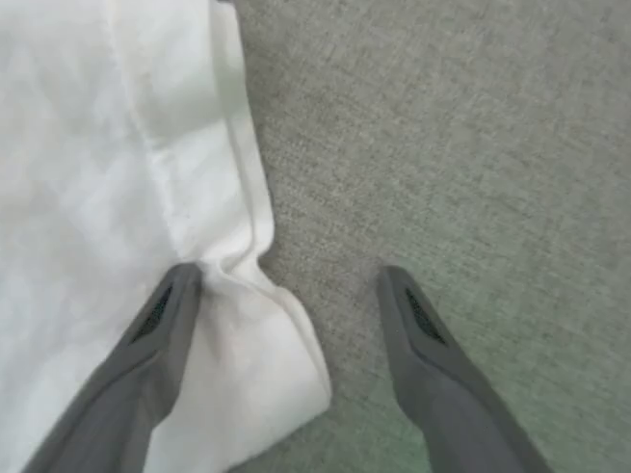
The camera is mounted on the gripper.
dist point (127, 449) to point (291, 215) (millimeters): 55
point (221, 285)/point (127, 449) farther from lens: point (221, 285)
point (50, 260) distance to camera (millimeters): 99
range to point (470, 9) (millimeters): 122
